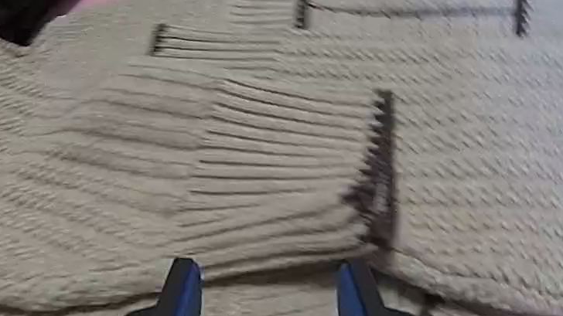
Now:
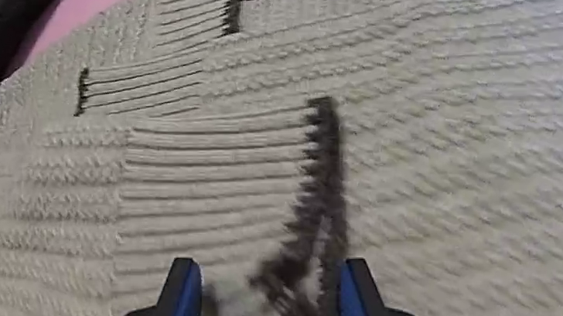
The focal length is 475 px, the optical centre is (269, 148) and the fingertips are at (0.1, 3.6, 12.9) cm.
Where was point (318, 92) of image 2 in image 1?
[380, 88]
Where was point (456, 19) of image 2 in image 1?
[489, 62]
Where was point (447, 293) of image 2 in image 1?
[471, 240]
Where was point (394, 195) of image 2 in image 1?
[431, 172]
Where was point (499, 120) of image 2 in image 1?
[514, 137]
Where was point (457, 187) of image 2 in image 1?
[479, 174]
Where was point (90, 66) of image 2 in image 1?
[166, 22]
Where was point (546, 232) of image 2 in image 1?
[541, 217]
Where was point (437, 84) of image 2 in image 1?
[470, 103]
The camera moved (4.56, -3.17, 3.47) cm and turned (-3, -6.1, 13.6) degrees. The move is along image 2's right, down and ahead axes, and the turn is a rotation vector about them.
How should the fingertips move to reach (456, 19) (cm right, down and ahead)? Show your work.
Same point in image 1: (489, 62)
Lens distortion: too large to triangulate
Estimated depth: about 16.6 cm
Right of the camera: about 7.1 cm
Down from the camera: about -4.9 cm
Offset = (right, down, depth) - fingertips = (7.1, -4.9, 16.6) - (0.1, 3.6, 12.9) = (7.0, -8.5, 3.7) cm
Is that point where the fingertips would close? no
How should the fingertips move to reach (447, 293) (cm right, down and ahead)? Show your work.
Same point in image 1: (471, 240)
Lens distortion: noticeable, but triangulation still works here
Without the rotation = (471, 240) rotated by (3, 6.1, -13.6) degrees = (546, 161)
Parallax in y = 161 - 293 = -132 px
Pixels from centre = 161 - 148 = 13 px
Depth = (focal length * move down - pixels from centre * move ahead) / parallax = (475 * (-3.17) - 13 * 3.47) / (-132) = (-1505.75 - 45.11) / (-132) = -1550.86 / (-132) = 11.7 cm
Right of the camera: about 4.8 cm
Down from the camera: about 3.9 cm
Offset = (right, down, depth) - fingertips = (4.8, 3.9, 11.7) - (0.1, 3.6, 12.9) = (4.7, 0.3, -1.2) cm
Is that point where the fingertips would close? maybe
